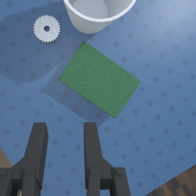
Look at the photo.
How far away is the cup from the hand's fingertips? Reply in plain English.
I estimate 225mm.

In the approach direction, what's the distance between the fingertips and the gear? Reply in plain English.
194mm or so.

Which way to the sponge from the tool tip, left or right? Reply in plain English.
I'd say right.

